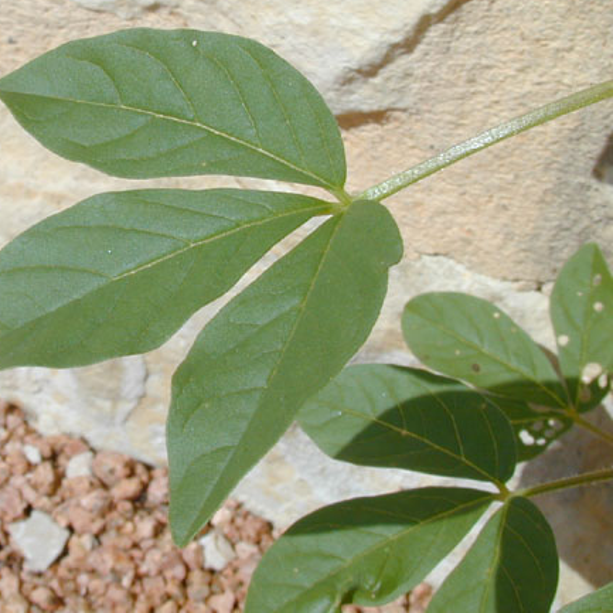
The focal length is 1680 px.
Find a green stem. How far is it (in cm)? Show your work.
Location: (568, 483)
Edges: (517, 494), (612, 472)
Apparent size = sqrt((612 - 517)**2 + (494 - 472)**2) = 98 px
Actual size ~ 1.9 cm
Depth = focal length * actual size / apparent size = 1680 * 1.9 / 98 = 32.6 cm
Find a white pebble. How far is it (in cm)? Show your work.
Location: (38, 540)
Edges: (31, 513), (48, 566)
Apparent size = sqrt((48 - 31)**2 + (566 - 513)**2) = 56 px
Actual size ~ 1.6 cm
Depth = focal length * actual size / apparent size = 1680 * 1.6 / 56 = 48.0 cm
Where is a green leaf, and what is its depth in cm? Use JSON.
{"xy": [104, 279], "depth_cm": 27.9}
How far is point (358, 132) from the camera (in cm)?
38.7
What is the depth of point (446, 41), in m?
0.356
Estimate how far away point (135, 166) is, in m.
0.293
